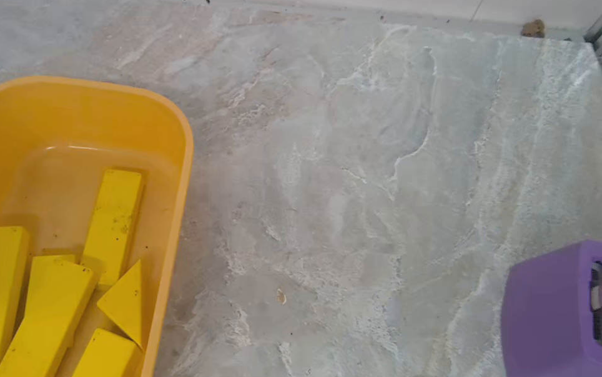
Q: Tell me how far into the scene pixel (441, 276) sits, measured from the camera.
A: 34.9 cm.
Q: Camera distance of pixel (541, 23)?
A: 53.8 cm.
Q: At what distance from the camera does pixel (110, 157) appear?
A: 34.8 cm.
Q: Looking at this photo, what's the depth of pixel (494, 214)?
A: 38.7 cm.
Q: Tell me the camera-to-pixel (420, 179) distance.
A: 39.2 cm.
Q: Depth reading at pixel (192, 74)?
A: 41.1 cm.
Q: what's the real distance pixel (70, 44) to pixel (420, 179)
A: 36.1 cm.
